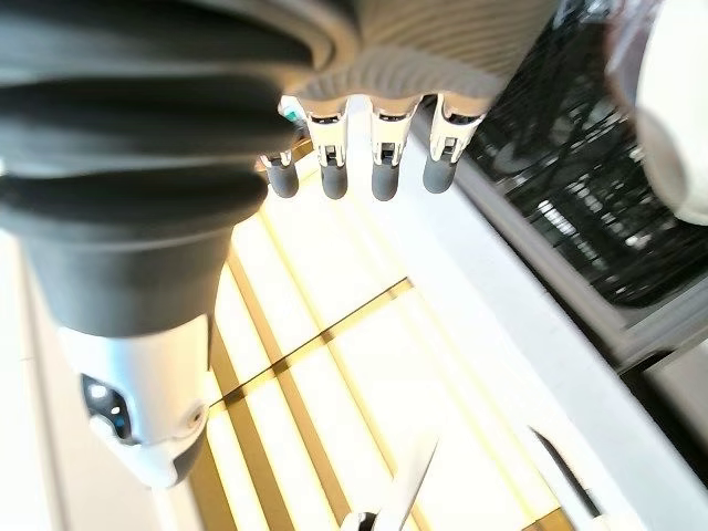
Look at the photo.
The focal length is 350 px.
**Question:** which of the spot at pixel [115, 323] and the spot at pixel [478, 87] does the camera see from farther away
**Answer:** the spot at pixel [478, 87]

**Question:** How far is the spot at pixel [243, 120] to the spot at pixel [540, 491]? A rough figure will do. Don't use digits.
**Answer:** ninety-four centimetres

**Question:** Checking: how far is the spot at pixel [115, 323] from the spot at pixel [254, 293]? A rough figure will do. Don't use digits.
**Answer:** ninety-nine centimetres

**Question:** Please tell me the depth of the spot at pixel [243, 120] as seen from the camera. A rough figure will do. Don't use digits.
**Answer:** six centimetres

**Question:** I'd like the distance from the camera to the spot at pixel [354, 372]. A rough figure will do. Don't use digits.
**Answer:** ninety centimetres

